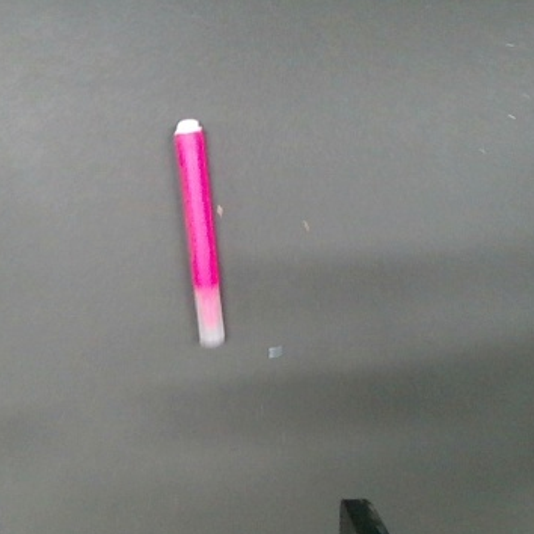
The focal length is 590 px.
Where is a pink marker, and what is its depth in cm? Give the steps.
Position in the image: (201, 230)
Edge pixels: (187, 119), (215, 345)
Span in pixels = sqrt((215 - 187)**2 + (345 - 119)**2) = 228 px
Physical span ~ 13.9 cm
Distance = focal length * physical span / span in pixels = 590 * 13.9 / 228 = 36.0 cm
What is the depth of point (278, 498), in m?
0.406
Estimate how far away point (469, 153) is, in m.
0.353
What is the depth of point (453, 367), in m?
0.387
